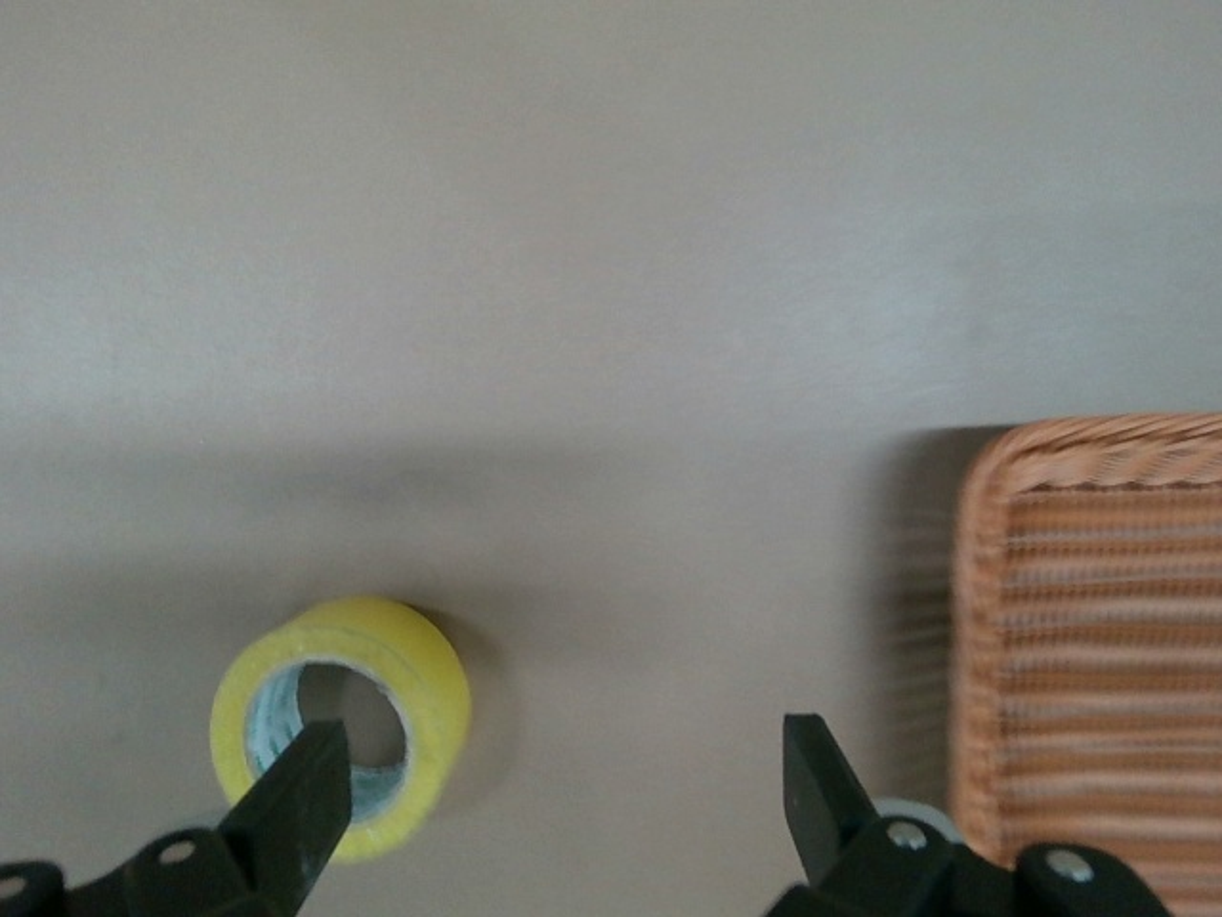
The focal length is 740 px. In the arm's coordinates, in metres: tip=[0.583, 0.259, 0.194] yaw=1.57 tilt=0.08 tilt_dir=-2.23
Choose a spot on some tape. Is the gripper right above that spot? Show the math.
Tape: pixel (367, 635)
Where the gripper would land: (613, 564)
Error right in the image ≈ -0.093 m
Error up in the image ≈ -0.015 m
Image right, in the arm's axes = (cos(yaw), sin(yaw)) = (cos(1.57), sin(1.57)) = (0.001, 1.000)
Image up, in the arm's axes = (-sin(yaw), cos(yaw)) = (-1.000, 0.001)
Move = error right × image right + error up × image up = -0.093 × (0.001, 1.000) + (-0.015) × (-1.000, 0.001) = (0.015, -0.093) m
Target = tip + move = (0.583, 0.259) + (0.015, -0.093) = (0.598, 0.166) m
Length of the move = √(0.015² + (-0.093)²) = 0.094 m
Lined up (within 0.02 m)? 0.094 ≥ 0.02, so no
